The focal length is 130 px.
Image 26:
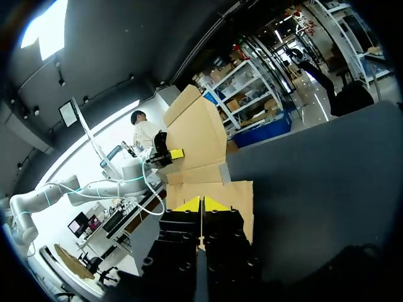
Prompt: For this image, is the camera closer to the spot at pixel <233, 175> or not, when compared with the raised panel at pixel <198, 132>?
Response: no

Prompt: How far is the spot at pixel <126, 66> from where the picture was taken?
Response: 240.5 cm

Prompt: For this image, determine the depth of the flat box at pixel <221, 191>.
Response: 26.1 cm

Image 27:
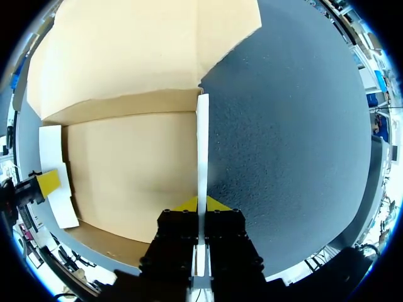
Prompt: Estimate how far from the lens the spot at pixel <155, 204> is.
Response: 10.9 cm

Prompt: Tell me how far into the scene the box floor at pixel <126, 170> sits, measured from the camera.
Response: 10.5 cm

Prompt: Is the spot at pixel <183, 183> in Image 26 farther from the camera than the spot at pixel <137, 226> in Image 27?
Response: yes

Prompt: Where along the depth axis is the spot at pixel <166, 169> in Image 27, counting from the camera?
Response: 10.6 cm

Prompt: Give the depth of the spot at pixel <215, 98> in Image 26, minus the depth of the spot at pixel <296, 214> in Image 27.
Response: 270.9 cm

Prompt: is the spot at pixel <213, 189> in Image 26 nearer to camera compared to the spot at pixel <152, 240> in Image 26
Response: yes

